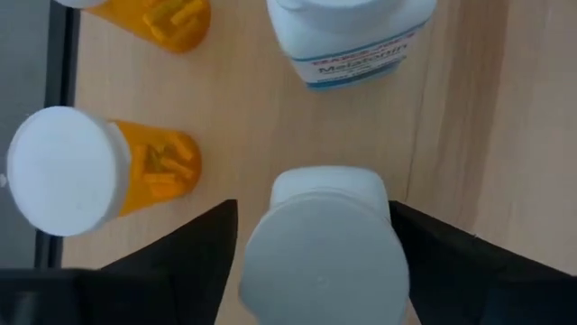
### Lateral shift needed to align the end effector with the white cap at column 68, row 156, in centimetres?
Estimate: 8.4 cm left.

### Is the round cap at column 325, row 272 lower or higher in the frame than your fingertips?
In the frame, the round cap at column 325, row 272 appears lower than the fingertips.

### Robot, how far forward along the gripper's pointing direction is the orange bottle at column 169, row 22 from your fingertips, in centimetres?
5.3 cm ahead.

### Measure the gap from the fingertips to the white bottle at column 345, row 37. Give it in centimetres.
My estimate: 6.2 cm.

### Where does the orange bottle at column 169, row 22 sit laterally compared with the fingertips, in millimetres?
That's 67 mm left.

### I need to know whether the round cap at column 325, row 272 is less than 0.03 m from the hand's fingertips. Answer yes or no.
No

